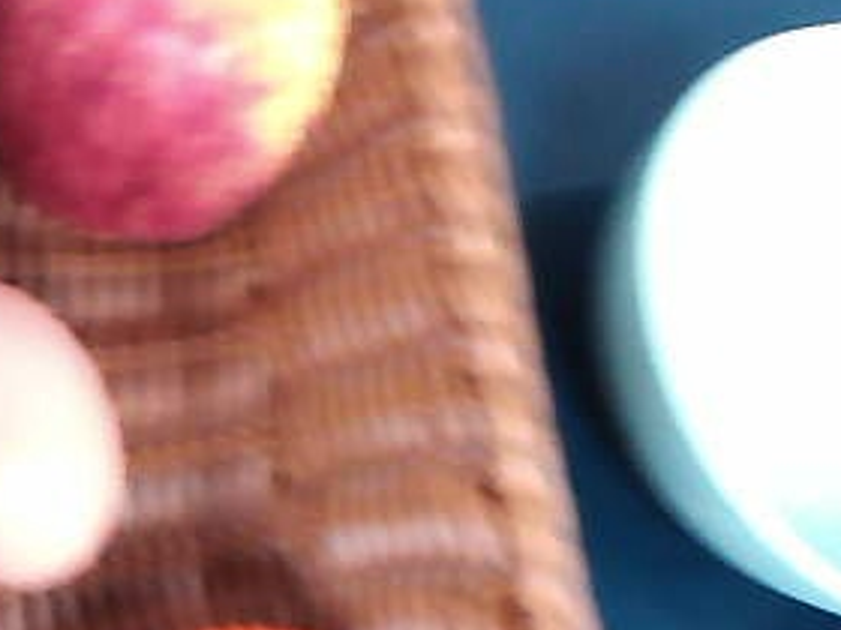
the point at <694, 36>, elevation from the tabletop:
0.0 centimetres.
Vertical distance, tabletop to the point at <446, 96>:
6.1 centimetres.
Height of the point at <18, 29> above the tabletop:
7.0 centimetres.
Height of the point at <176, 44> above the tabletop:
8.1 centimetres.
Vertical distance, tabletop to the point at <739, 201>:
2.5 centimetres.
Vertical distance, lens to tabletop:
28.4 centimetres.
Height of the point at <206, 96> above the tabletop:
7.6 centimetres.
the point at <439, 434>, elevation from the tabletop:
5.1 centimetres.
